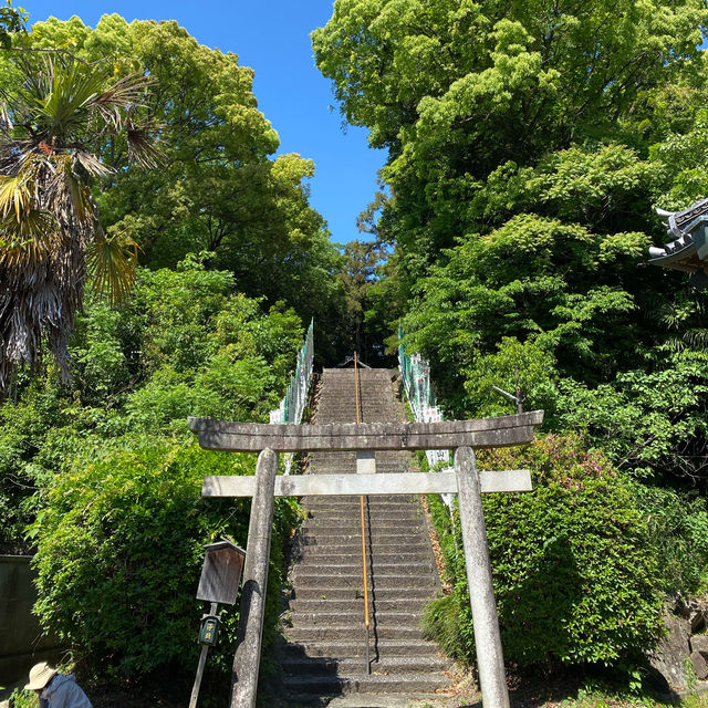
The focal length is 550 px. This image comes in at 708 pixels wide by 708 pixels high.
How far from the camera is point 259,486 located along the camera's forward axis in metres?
5.42

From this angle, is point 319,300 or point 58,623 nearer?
point 58,623

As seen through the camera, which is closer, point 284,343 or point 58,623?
point 58,623

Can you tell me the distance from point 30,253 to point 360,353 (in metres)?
24.3

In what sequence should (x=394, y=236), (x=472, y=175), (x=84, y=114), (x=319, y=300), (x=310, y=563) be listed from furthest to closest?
(x=319, y=300)
(x=394, y=236)
(x=472, y=175)
(x=310, y=563)
(x=84, y=114)

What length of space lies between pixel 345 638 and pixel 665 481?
6884 millimetres

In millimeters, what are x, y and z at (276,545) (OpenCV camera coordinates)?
(-874, 2150, 6168)

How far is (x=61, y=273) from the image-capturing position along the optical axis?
492cm

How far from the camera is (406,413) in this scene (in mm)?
13711

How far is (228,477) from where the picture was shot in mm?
5453

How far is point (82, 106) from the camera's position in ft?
17.2

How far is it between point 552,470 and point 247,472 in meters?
3.49

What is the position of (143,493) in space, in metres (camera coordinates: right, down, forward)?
(-2.14, 1.42, 5.58)

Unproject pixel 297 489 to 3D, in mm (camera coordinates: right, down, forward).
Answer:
(-574, 1364, 5543)

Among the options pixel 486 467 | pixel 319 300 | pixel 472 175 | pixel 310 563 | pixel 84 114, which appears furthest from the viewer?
pixel 319 300

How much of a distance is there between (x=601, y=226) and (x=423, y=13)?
6730 millimetres

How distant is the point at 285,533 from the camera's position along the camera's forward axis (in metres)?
7.89

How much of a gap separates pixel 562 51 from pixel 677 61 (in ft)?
8.99

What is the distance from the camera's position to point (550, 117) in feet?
45.8

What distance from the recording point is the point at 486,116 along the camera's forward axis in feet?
43.4

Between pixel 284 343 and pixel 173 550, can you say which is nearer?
pixel 173 550

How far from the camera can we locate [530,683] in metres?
6.04

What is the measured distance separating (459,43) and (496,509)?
459 inches
